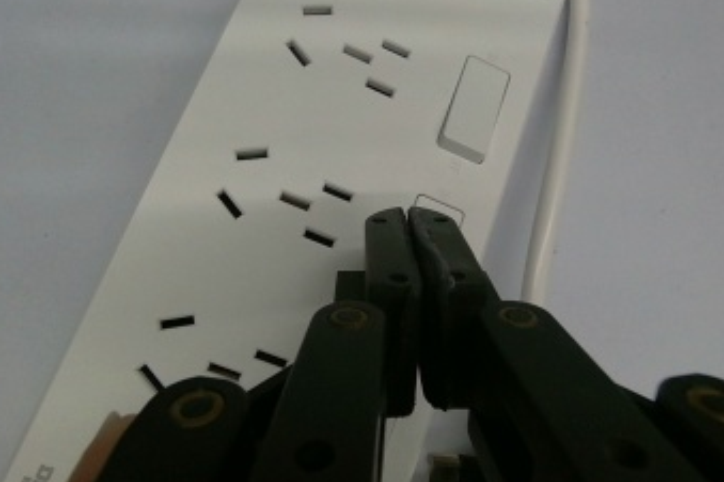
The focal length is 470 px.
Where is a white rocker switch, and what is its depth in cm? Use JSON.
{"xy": [477, 107], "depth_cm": 12.8}
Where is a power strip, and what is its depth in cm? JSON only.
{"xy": [242, 233], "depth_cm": 11.2}
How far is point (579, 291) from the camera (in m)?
0.155
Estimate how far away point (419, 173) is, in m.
0.123
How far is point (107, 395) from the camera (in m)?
0.102
